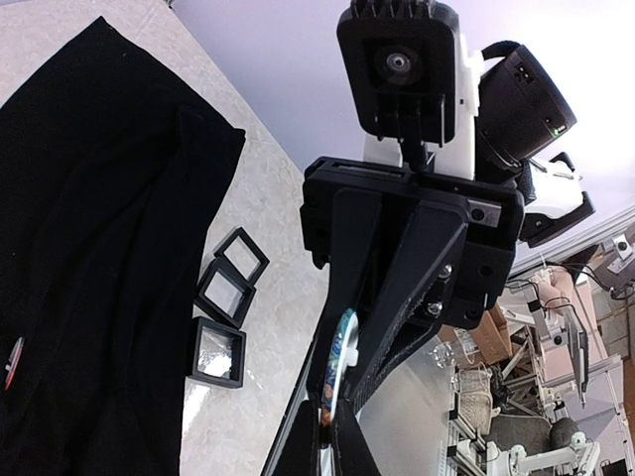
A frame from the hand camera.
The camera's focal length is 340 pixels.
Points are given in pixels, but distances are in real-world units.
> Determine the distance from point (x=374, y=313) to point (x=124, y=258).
12.5 inches.
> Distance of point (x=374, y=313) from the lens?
4.2 inches.
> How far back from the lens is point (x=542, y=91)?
6.0 inches.
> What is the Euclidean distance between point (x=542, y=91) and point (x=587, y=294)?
185.3 inches.
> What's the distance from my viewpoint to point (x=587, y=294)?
134.1 inches.
